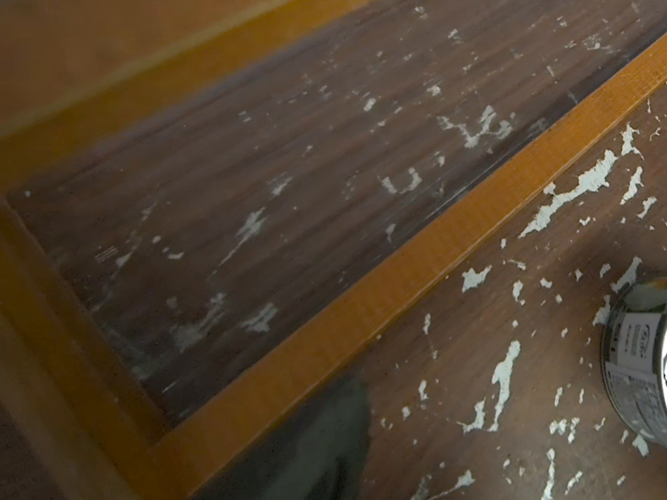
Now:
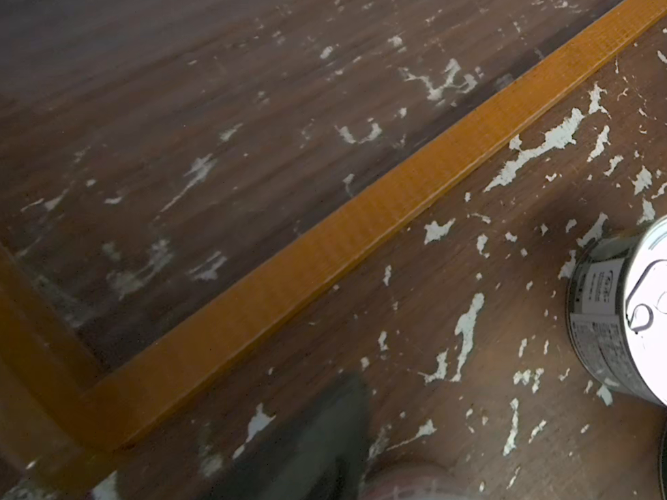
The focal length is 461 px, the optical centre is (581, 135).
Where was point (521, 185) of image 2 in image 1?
[555, 230]
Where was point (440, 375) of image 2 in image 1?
[478, 425]
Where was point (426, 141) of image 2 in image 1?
[465, 191]
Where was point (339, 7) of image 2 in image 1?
[381, 59]
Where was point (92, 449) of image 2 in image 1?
out of view
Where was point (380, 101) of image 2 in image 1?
[420, 150]
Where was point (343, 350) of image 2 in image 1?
[385, 399]
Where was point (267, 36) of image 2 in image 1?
[314, 91]
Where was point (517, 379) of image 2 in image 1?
[553, 429]
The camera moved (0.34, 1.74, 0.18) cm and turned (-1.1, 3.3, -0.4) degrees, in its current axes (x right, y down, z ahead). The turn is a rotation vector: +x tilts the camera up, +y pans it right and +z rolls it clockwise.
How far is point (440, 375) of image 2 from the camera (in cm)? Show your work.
In image 1: (478, 425)
Lens distortion: small, but non-square pixels can throw off triangulation
Estimated depth: about 19.6 cm
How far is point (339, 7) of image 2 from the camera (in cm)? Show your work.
In image 1: (381, 59)
Lens distortion: small, but non-square pixels can throw off triangulation
Estimated depth: about 22.2 cm
